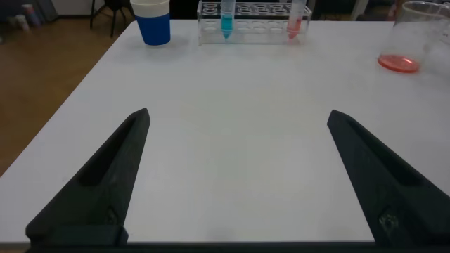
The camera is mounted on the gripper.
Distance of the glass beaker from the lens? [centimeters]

36.9 centimetres

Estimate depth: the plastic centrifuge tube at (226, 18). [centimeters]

47.6 centimetres

